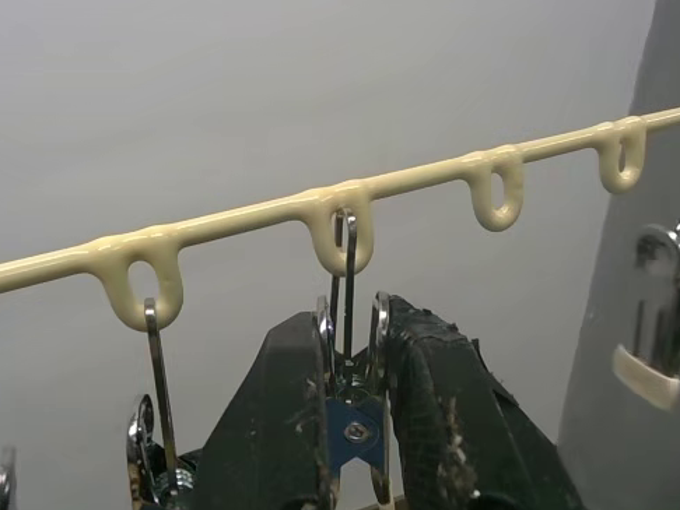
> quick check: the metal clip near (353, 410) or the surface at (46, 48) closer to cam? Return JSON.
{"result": "metal clip near (353, 410)"}
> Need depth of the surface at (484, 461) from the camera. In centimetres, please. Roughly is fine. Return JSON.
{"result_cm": 6}
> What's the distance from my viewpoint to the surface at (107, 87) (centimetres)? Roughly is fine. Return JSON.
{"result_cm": 61}
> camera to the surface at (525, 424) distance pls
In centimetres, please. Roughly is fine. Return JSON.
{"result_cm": 7}
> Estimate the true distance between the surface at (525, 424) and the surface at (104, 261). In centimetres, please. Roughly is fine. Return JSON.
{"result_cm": 8}
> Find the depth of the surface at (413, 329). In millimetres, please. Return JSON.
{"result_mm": 87}
